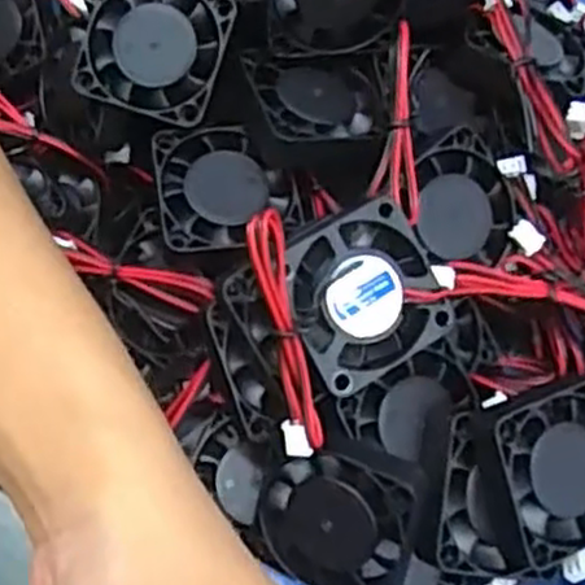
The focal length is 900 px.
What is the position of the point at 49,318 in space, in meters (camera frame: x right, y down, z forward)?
(-0.059, 0.006, 0.215)

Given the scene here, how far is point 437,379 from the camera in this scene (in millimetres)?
254

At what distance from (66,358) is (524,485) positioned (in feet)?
0.394

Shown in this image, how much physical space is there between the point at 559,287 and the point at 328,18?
0.100 meters

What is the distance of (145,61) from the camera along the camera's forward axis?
25.4cm

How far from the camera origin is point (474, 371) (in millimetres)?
278

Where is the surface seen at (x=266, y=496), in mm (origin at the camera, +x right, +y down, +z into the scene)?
(-8, 53, 248)

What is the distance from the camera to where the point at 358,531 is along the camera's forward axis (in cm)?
23.6

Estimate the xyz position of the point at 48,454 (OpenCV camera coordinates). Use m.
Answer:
(-0.055, 0.036, 0.204)

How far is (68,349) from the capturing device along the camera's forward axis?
212 millimetres

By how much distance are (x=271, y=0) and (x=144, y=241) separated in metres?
0.083

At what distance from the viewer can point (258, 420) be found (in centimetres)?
24.8

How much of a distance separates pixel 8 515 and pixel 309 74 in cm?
16.5

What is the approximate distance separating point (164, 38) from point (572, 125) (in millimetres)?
117

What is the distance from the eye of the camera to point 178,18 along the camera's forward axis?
0.829ft

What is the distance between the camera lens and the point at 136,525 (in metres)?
0.187

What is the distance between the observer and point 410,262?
9.48 inches

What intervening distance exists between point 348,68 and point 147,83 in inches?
2.40
